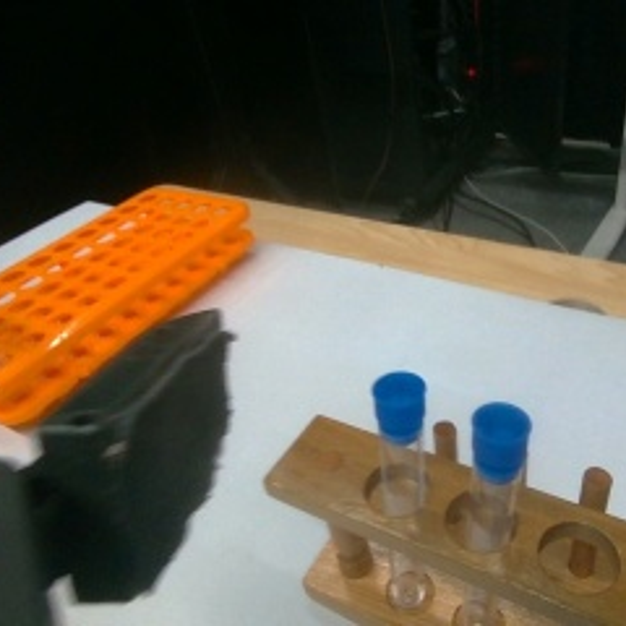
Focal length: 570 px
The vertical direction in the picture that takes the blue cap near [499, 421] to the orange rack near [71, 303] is up.
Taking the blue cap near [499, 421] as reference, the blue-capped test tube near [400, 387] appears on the left side in the photo.
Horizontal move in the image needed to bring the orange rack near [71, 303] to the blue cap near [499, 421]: right.
